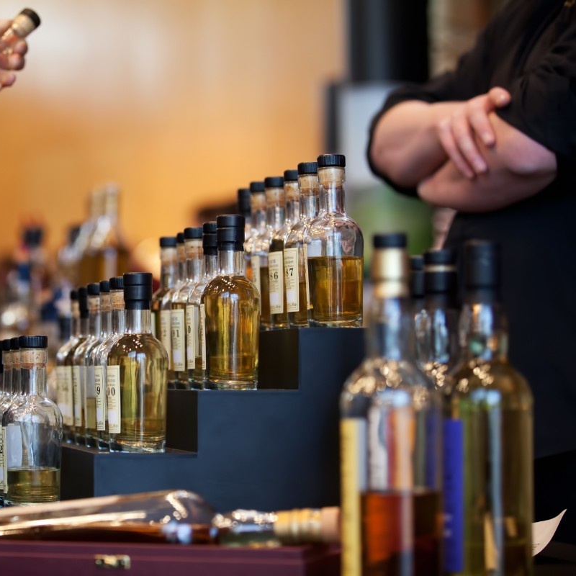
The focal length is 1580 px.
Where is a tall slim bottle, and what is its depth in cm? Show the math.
Pixel: (137, 376)
Endpoints: (137, 450), (138, 272)
Apparent span = sqrt((138 - 137)^2 + (450 - 272)^2) = 178 px
Actual span: about 16.5 cm
Distance = focal length * actual span / apparent span = 1580 * 16.5 / 178 = 146.5 cm
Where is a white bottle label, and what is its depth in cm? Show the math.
Pixel: (291, 278)
Endpoints: (290, 248), (292, 311)
Apparent span = sqrt((292 - 290)^2 + (311 - 248)^2) = 63 px
Actual span: about 6.0 cm
Distance = focal length * actual span / apparent span = 1580 * 6.0 / 63 = 150.5 cm
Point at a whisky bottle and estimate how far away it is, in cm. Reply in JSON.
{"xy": [160, 520], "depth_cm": 127.4}
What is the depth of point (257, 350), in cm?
148.7
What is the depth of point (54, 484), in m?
1.53
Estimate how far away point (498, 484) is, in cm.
120.2
